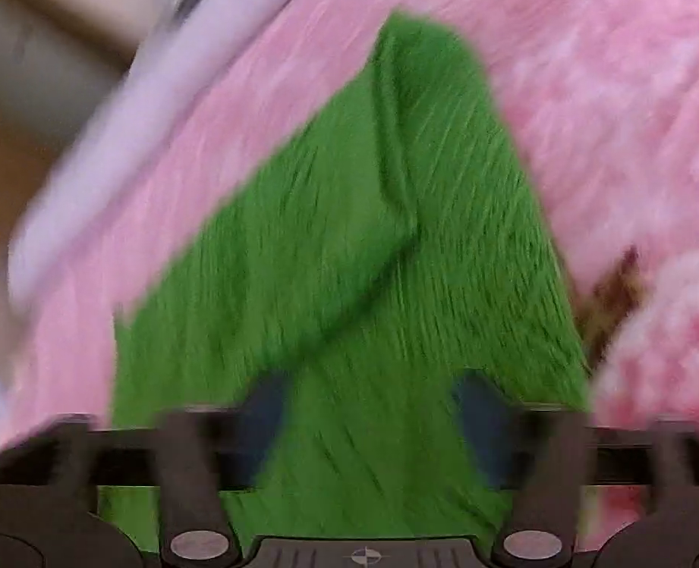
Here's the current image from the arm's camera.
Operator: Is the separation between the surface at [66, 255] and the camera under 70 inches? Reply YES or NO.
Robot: YES
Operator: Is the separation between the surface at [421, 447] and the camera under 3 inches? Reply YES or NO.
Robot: NO
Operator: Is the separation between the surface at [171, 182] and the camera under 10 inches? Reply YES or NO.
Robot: NO
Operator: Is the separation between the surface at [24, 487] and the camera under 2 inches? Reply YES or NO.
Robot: NO
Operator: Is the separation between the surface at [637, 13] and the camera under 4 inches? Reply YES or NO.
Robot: NO
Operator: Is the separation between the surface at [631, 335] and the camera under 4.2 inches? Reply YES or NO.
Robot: NO
